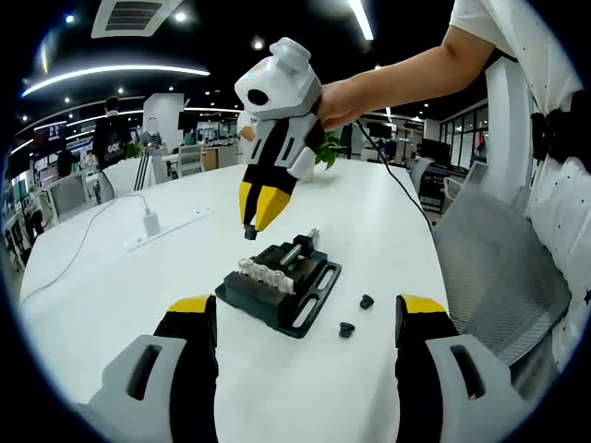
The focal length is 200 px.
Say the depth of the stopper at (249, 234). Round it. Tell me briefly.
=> The distance between the lens and the stopper at (249, 234) is 21 cm.
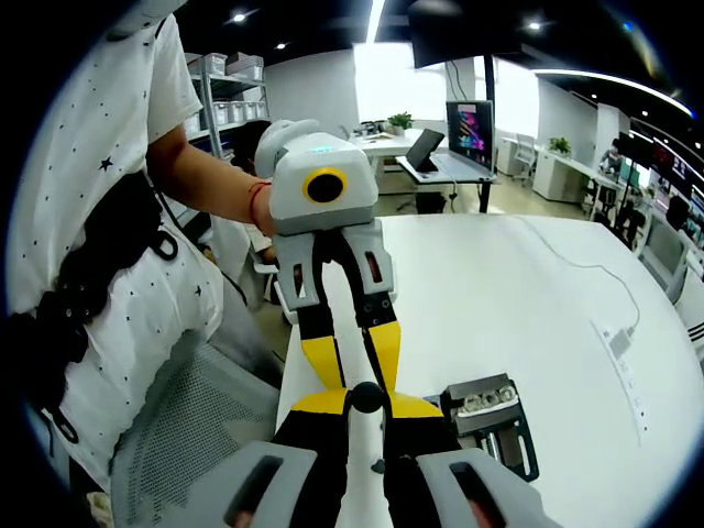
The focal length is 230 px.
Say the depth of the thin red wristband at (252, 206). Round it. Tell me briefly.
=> The distance between the lens and the thin red wristband at (252, 206) is 23 cm.
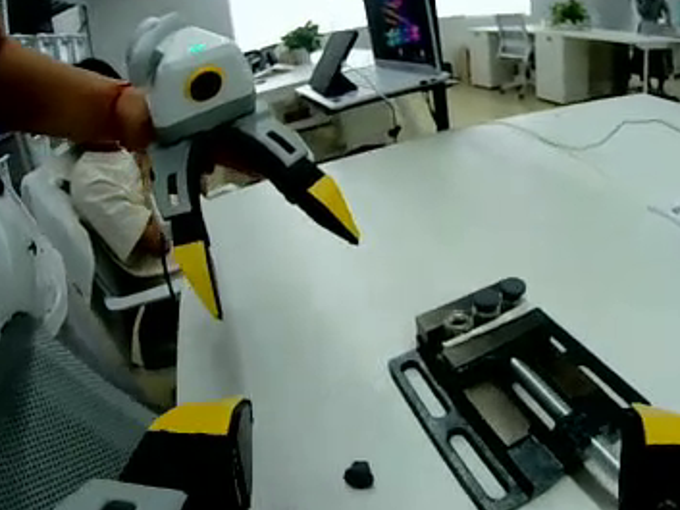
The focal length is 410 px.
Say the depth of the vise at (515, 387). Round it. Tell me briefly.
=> The distance between the lens and the vise at (515, 387) is 24 cm.
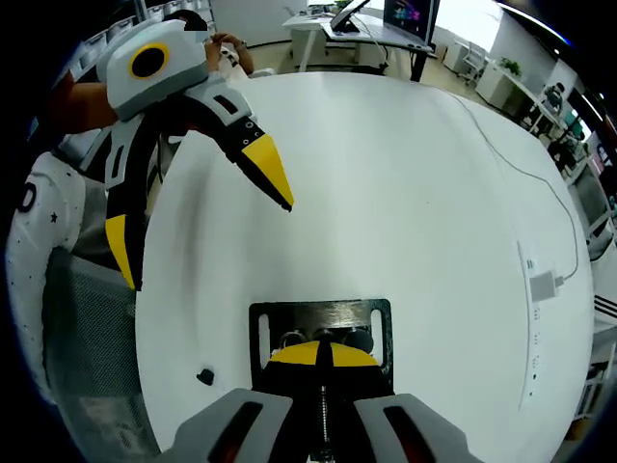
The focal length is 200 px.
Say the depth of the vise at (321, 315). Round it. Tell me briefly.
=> The distance between the lens and the vise at (321, 315) is 14 cm.
